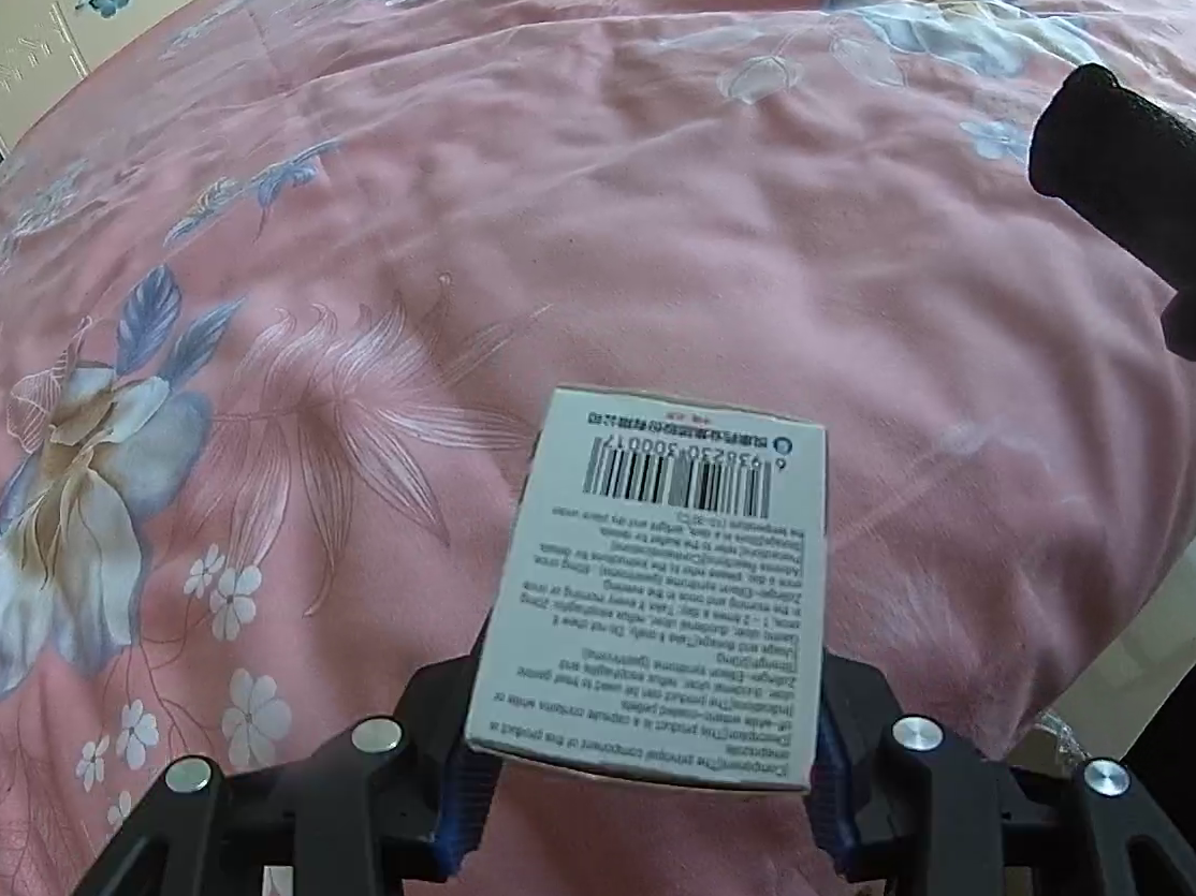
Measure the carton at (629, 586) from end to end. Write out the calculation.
True size ≈ 4.2 cm
Opposite edges: (503, 568), (824, 615)
Size in pixels = sqrt((824 - 503)^2 + (615 - 568)^2) = 324 px
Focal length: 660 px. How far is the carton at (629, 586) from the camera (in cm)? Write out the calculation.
Distance from the camera = focal length * true size / size in pixels = 660 * 4.2 / 324 = 8.6 cm
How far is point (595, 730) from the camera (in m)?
0.073
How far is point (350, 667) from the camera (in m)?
0.160
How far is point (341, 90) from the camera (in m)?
0.398
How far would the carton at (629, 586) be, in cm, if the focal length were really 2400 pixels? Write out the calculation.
Distance from the camera = focal length * true size / size in pixels = 2400 * 4.2 / 324 = 31.1 cm
